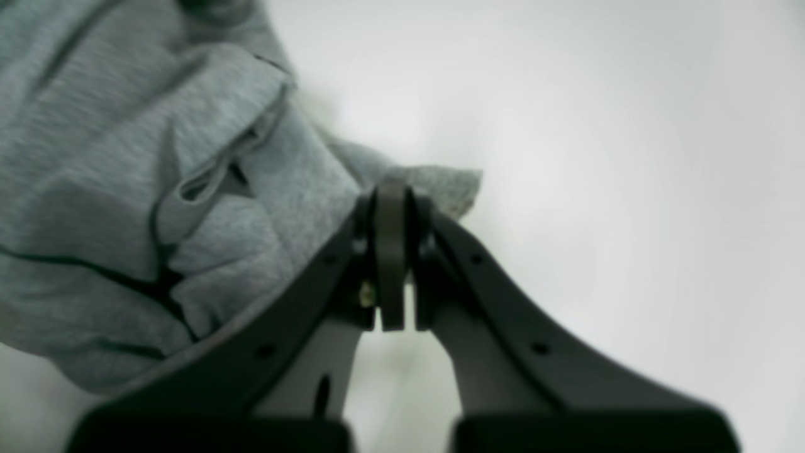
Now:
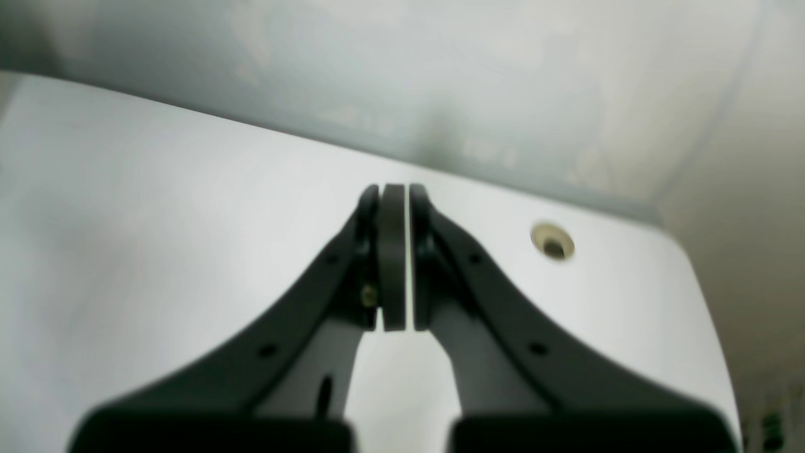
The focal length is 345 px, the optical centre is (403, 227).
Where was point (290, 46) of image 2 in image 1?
out of view
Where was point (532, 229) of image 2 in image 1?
out of view
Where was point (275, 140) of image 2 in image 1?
out of view
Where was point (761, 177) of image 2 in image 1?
out of view
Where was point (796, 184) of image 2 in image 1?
out of view
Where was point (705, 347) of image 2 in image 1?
out of view
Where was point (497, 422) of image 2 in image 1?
on the gripper
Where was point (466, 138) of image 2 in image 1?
out of view
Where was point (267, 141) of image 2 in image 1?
out of view
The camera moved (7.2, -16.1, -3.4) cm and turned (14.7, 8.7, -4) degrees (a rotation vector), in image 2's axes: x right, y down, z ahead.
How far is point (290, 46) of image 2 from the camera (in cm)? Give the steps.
In image 1: out of view, so can't triangulate
Depth by eye ≈ 50.3 cm
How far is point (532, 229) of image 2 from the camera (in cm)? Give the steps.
In image 1: out of view, so can't triangulate
Depth by eye ≈ 50.6 cm
